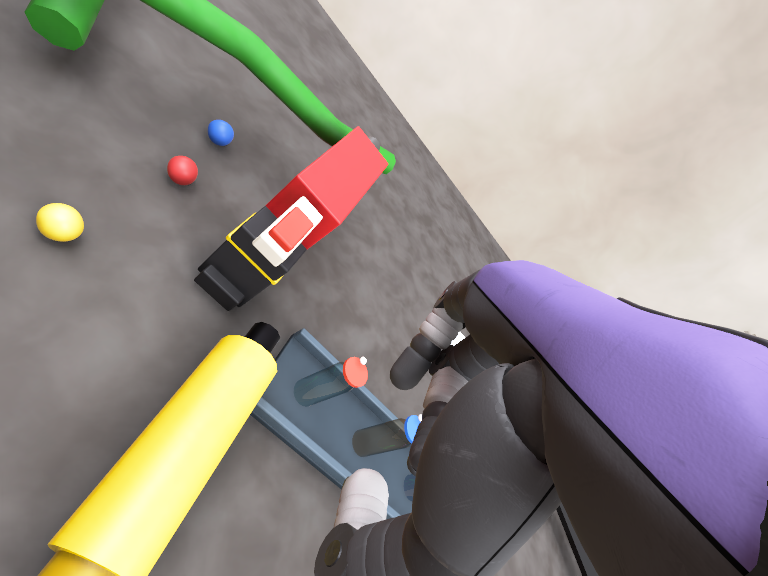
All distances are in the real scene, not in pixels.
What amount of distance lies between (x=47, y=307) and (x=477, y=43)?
2476 millimetres

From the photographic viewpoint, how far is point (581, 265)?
277.6 cm

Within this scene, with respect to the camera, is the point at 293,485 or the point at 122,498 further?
the point at 293,485

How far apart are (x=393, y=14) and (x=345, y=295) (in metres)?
2.33

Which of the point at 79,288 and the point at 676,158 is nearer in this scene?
the point at 79,288

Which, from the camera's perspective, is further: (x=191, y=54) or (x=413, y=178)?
(x=413, y=178)

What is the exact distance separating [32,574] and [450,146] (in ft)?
8.71

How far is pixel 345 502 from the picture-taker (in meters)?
0.13

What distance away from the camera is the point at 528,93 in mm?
2252

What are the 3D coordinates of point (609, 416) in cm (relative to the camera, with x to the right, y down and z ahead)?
(3.3, 1.9, 5.8)

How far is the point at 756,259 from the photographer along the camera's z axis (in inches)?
95.31

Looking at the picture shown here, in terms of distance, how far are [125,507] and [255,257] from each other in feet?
0.59

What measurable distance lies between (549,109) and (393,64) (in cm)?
95.8

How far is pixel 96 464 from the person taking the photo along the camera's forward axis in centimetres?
24.4

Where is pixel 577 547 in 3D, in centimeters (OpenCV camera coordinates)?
(28.3, 37.9, 57.4)

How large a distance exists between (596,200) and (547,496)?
9.225 ft

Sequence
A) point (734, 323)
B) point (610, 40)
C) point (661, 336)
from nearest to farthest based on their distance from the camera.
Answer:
point (661, 336) < point (610, 40) < point (734, 323)

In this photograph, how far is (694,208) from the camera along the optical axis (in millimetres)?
2354

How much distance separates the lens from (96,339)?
27.0cm

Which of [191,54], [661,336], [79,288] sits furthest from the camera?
[191,54]

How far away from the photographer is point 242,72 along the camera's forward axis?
0.50m

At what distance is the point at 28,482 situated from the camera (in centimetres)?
21.9

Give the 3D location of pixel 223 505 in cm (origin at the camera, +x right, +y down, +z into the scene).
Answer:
(-11.7, 15.8, 28.6)
